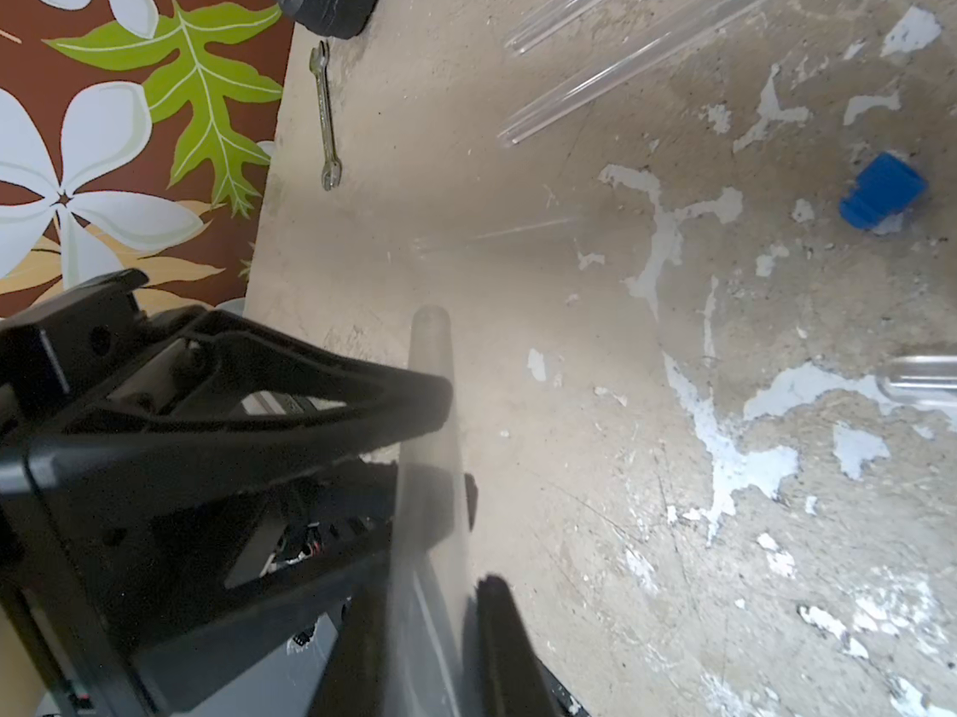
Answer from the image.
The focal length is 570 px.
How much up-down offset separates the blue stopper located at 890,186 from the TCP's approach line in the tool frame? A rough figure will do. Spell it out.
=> three centimetres up
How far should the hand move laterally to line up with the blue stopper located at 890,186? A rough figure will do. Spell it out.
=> fourteen centimetres to the right
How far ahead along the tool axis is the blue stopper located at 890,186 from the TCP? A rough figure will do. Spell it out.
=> eleven centimetres
